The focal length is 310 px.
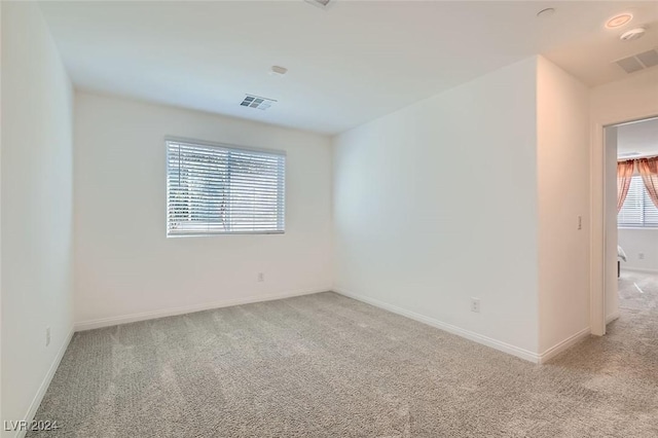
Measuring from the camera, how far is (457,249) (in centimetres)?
311

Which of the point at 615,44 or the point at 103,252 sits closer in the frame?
the point at 615,44

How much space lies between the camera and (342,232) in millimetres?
4785

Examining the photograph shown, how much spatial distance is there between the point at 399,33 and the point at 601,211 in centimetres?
266

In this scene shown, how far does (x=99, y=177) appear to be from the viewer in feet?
11.0

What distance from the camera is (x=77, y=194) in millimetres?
3232

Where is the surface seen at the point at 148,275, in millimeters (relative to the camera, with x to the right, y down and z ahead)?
(-2106, 654, 3588)

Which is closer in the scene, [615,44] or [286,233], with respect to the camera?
[615,44]

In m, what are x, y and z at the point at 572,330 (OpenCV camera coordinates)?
(2.27, 1.04, 2.87)

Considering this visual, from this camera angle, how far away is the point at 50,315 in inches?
89.0

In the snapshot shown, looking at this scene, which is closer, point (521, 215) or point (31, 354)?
point (31, 354)

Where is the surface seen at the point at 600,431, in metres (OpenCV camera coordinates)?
(1.49, 1.17, 1.69)

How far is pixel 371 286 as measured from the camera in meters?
4.21

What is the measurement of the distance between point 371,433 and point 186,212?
3.21m

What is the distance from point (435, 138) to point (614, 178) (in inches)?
82.5

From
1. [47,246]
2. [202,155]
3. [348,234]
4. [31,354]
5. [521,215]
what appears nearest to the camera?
[31,354]

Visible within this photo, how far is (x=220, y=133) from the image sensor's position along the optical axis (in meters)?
4.06

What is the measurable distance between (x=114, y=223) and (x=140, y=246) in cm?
36

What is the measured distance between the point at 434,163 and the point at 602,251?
6.08 ft

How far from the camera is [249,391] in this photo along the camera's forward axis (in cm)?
208

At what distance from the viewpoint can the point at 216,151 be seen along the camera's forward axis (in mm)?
4059

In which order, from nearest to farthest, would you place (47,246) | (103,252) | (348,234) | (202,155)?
1. (47,246)
2. (103,252)
3. (202,155)
4. (348,234)

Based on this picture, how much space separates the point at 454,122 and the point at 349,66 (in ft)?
4.04
